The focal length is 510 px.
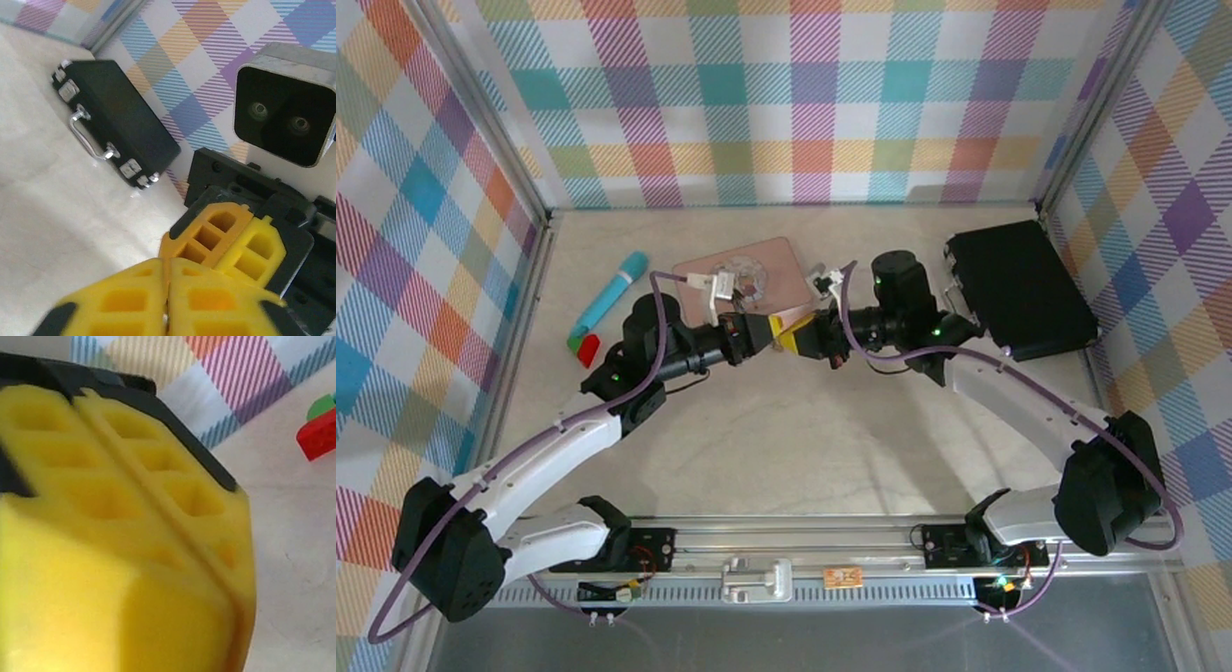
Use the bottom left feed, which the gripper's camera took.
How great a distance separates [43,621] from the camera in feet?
0.241

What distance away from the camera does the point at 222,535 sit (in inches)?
3.43

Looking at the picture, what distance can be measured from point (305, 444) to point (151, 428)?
434 millimetres

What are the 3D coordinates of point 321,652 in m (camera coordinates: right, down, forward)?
(0.117, 0.113, 0.373)

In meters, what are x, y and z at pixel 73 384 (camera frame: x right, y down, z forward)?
(-0.021, -0.026, 0.115)

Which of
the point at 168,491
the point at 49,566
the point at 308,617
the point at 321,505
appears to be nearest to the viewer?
the point at 49,566

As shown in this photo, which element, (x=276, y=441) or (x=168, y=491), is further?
(x=276, y=441)

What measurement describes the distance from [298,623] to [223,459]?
0.897 feet

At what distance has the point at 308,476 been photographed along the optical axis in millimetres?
515

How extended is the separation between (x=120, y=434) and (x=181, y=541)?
0.036 meters

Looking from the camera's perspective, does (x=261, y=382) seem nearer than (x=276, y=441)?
No

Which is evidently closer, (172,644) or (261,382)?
(172,644)

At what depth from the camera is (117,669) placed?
0.074 meters

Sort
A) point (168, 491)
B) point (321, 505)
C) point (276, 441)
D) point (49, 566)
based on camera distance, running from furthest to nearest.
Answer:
point (276, 441) > point (321, 505) > point (168, 491) > point (49, 566)

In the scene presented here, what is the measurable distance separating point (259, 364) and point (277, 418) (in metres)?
0.113

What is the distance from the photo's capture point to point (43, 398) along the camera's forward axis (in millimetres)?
101

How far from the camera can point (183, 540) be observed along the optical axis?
8.1cm

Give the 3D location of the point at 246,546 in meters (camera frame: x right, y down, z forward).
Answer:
(0.014, 0.008, 0.088)

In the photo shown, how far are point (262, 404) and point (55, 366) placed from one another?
633mm

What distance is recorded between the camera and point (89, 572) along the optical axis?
71mm

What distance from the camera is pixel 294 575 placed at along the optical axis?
1.442ft

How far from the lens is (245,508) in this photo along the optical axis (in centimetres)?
9.9

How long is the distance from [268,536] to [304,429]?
0.378 ft
